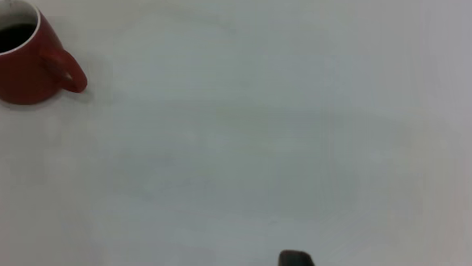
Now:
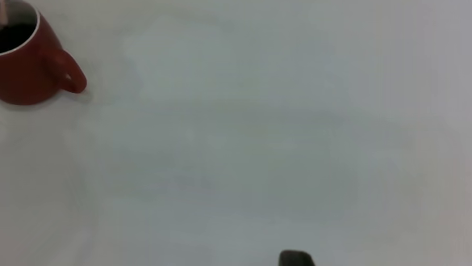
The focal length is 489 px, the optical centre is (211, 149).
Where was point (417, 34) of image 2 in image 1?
[418, 34]
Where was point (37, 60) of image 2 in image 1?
[37, 60]
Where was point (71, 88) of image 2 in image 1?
[72, 88]
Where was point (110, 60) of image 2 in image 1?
[110, 59]
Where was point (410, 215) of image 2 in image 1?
[410, 215]
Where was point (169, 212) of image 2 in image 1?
[170, 212]
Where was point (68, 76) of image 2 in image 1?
[68, 75]
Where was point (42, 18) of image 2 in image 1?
[43, 18]
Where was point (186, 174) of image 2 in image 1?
[187, 174]
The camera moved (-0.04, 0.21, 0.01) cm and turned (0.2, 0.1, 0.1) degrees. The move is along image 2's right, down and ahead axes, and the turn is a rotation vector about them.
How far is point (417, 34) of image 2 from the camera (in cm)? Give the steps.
In image 1: (418, 34)
Lens distortion: small
With the camera's turn undone = (418, 34) rotated by (-0.2, -0.1, -0.1) degrees = (417, 36)
Disparity in y = 36 - 34 = 2 px, too small to triangulate
Estimated depth: about 62.4 cm
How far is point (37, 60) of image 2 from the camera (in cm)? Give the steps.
In image 1: (37, 60)
Lens distortion: small
With the camera's turn undone = (37, 60) rotated by (-0.2, -0.1, -0.1) degrees = (36, 62)
Disparity in y = 62 - 60 = 2 px, too small to triangulate
Estimated depth: about 51.8 cm
